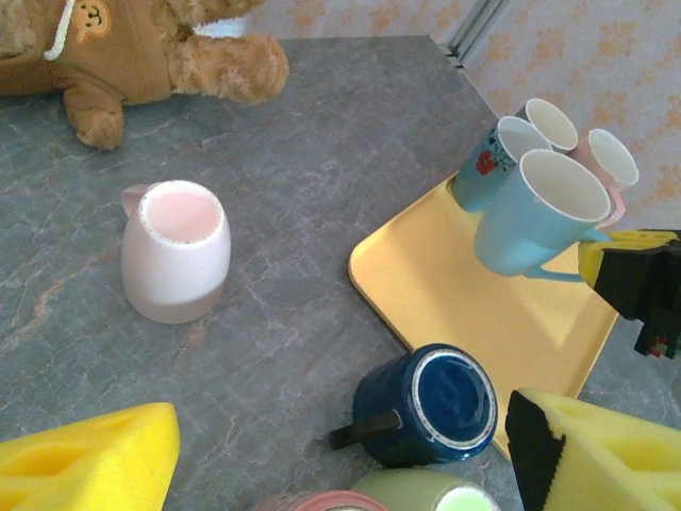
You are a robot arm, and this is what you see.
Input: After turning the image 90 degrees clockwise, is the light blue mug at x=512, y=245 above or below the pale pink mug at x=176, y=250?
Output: Below.
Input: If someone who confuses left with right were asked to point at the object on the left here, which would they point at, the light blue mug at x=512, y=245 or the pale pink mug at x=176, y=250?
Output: The light blue mug.
